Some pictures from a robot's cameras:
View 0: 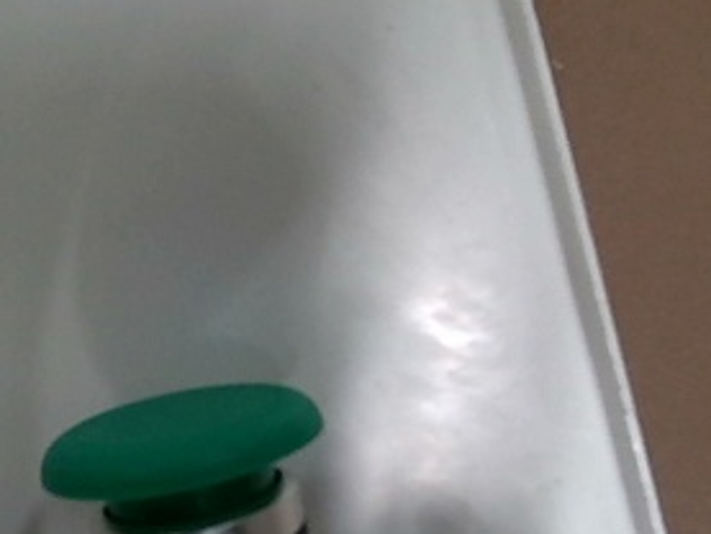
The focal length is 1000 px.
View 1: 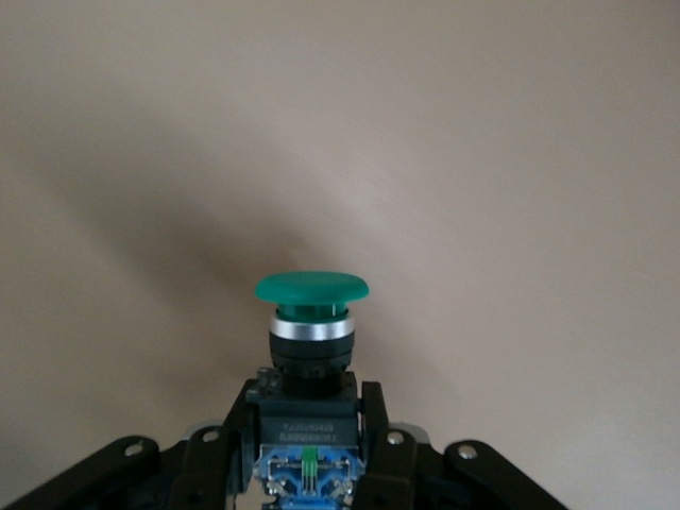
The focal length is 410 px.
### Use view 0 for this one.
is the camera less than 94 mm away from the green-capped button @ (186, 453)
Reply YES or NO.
NO

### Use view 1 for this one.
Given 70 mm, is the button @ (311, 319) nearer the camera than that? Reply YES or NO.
NO

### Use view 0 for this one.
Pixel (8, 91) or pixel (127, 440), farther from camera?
Pixel (8, 91)

